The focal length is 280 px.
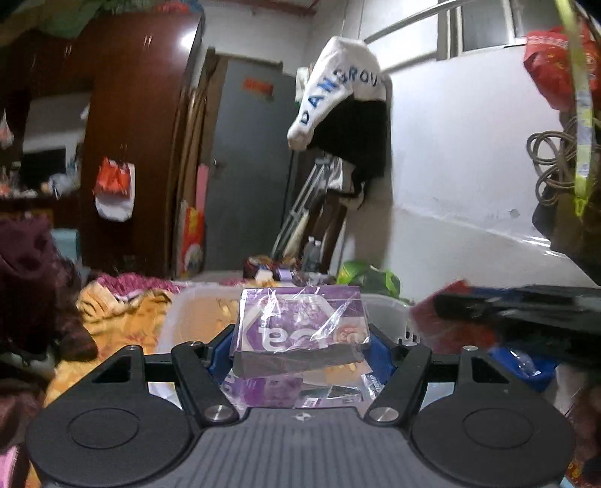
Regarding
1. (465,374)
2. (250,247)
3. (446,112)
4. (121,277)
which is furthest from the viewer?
(250,247)

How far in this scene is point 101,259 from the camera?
1903 millimetres

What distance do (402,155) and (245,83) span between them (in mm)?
1824

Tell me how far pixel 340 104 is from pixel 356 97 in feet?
0.507

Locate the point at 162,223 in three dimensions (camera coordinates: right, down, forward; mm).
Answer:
(-1097, -342, 2025)

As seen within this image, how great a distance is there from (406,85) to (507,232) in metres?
0.855

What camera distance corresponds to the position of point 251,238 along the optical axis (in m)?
2.658

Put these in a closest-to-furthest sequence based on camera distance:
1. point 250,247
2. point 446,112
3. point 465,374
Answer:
point 465,374
point 446,112
point 250,247

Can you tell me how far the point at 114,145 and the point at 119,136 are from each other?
8.3 centimetres

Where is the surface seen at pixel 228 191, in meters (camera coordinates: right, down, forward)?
(-0.664, -0.687, 2.451)

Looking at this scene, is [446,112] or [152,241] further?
[152,241]

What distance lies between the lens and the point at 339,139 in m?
1.096

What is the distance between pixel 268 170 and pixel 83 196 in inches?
67.13

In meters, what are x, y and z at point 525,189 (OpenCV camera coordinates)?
(0.653, -0.223, 0.594)

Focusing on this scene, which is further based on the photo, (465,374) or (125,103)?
(125,103)

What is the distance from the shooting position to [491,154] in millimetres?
696

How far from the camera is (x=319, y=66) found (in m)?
0.971

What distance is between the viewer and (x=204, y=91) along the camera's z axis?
217.9 cm

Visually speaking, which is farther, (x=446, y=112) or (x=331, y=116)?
(x=331, y=116)

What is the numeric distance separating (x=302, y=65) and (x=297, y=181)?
1.268m

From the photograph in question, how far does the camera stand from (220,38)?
2043 mm

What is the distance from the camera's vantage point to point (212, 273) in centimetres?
251.1

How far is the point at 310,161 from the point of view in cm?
237.8
